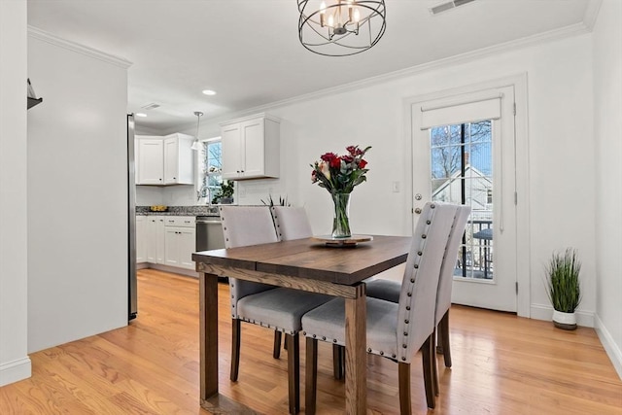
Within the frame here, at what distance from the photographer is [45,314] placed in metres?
2.37

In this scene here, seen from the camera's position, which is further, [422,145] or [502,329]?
[422,145]

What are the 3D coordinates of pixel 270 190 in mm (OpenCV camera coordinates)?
(-575, -249, 4789)

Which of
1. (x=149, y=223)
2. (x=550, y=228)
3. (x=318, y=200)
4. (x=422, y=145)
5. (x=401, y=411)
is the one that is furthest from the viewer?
(x=149, y=223)

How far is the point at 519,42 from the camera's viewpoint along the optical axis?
2.93 meters

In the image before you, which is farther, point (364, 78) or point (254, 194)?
point (254, 194)

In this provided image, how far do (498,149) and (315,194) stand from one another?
2104 mm

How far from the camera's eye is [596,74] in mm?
2566

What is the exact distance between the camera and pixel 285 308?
1.68m

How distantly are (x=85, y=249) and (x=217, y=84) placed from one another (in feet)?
7.56

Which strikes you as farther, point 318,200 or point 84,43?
point 318,200

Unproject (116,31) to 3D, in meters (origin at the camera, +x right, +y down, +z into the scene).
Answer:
(-1.59, -1.43, 2.74)

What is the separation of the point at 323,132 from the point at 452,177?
5.47 ft

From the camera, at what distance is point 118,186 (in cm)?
280

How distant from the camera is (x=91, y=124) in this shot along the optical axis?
8.63ft

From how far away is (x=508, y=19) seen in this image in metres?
2.62

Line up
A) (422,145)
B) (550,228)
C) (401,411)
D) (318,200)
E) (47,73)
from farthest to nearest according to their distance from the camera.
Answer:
(318,200) → (422,145) → (550,228) → (47,73) → (401,411)

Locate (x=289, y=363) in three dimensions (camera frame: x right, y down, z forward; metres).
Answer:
(-0.10, 0.74, 1.59)

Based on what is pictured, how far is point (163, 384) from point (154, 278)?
3.21 metres

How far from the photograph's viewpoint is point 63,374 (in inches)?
77.9

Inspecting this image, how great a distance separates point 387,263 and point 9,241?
208 cm

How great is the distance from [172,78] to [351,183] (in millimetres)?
2857

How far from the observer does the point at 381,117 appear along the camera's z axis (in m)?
3.78
